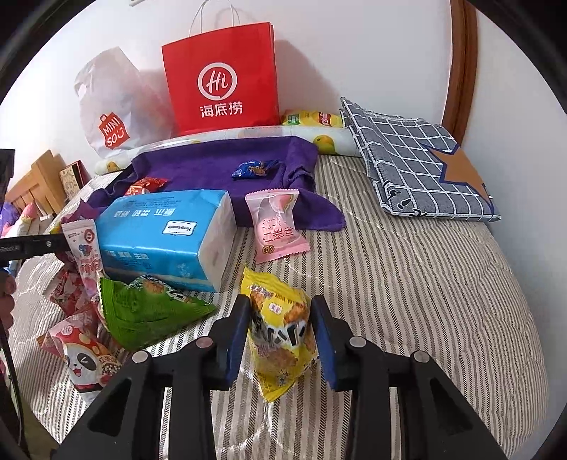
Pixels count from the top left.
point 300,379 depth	13.2 cm.
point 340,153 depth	37.9 cm.
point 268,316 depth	10.5 cm.
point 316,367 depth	13.7 cm.
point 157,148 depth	37.5 cm.
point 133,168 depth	34.7 cm.
